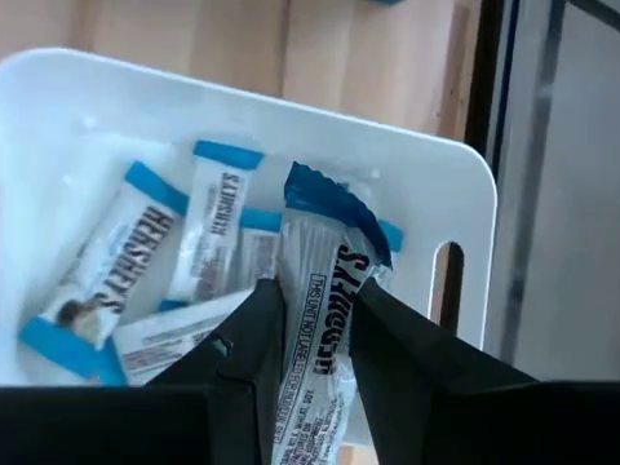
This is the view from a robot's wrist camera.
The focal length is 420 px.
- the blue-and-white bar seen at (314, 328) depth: 10.0 centimetres
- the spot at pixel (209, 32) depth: 21.5 centimetres
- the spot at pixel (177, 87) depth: 13.5 centimetres
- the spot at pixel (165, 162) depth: 19.8 centimetres
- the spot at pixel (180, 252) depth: 19.4 centimetres
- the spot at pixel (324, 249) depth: 9.8 centimetres
